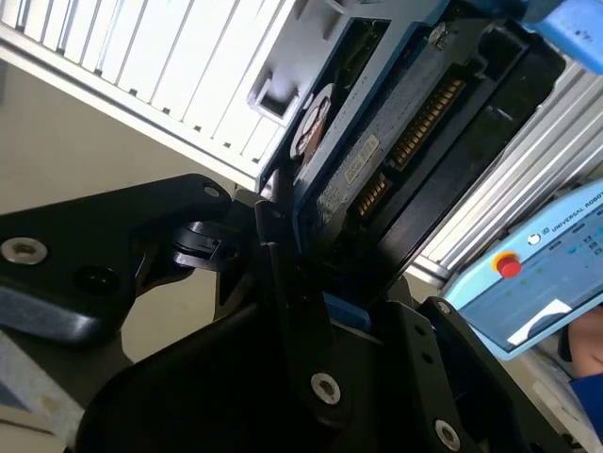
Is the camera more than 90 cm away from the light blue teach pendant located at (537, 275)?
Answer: no
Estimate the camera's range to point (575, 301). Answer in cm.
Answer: 57.6 cm, roughly.
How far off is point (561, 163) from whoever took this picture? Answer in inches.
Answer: Close to 19.4 in.
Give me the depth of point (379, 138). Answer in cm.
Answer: I'd say 10.5 cm.
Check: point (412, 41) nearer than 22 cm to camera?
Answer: yes
